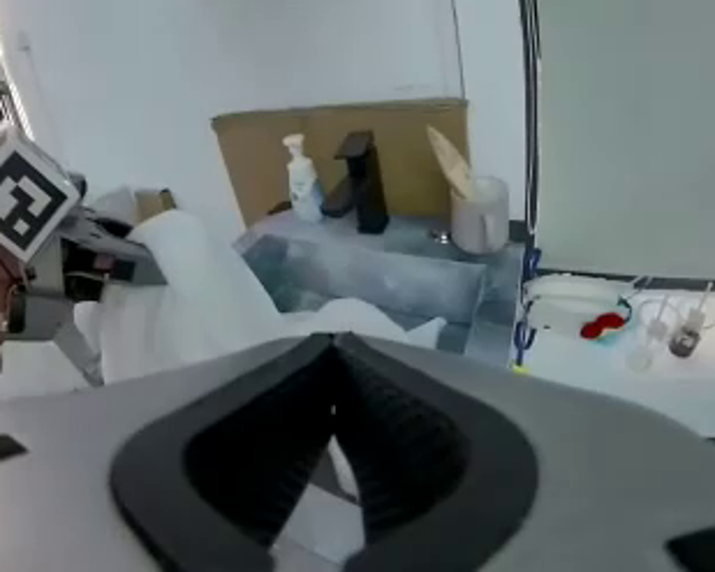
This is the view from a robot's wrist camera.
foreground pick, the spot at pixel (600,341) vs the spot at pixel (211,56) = the spot at pixel (211,56)
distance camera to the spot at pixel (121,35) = 70.1 centimeters
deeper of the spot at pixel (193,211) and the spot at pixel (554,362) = the spot at pixel (193,211)
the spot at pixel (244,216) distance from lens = 90.9 centimeters
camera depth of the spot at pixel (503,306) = 43.9 centimeters
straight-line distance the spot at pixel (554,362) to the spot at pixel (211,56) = 110.1 centimeters
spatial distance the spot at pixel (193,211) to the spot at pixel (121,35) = 59.9 centimeters
